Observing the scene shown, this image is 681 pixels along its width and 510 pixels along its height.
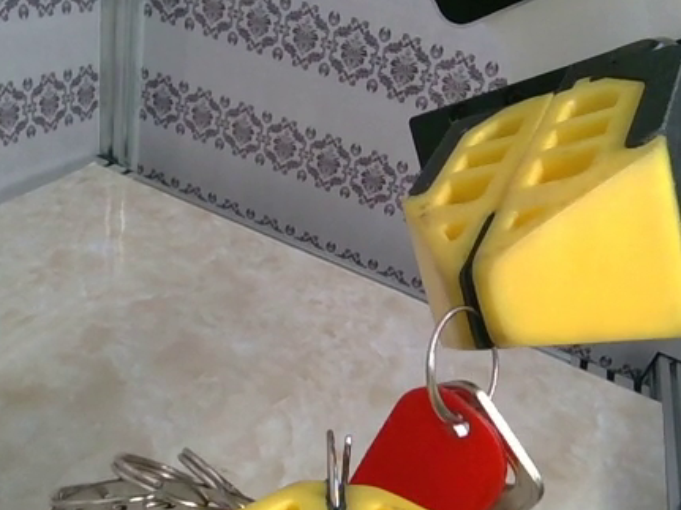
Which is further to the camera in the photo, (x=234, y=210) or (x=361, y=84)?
(x=234, y=210)

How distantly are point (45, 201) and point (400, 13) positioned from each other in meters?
0.43

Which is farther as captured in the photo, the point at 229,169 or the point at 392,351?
the point at 229,169

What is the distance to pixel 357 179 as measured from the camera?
752 millimetres

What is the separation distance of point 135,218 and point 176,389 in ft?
0.88

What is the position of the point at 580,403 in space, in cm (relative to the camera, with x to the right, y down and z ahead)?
(22.9, 14.2, 58.7)

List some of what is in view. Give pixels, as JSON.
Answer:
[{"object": "small silver split ring", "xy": [457, 359]}, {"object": "key", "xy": [430, 458]}]

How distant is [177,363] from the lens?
1.688 feet

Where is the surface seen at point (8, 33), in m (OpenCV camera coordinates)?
(-0.346, -0.230, 0.653)

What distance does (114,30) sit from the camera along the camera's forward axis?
2.540ft

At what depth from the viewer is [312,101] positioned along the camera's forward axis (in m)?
0.74

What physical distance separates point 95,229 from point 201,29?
277mm

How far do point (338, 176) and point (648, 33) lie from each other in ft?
1.99

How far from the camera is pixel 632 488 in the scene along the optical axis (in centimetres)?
50.4

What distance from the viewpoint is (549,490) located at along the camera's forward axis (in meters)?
0.48

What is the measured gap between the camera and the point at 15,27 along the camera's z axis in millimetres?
657

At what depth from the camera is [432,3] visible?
64.2 cm

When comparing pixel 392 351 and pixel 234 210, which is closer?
pixel 392 351
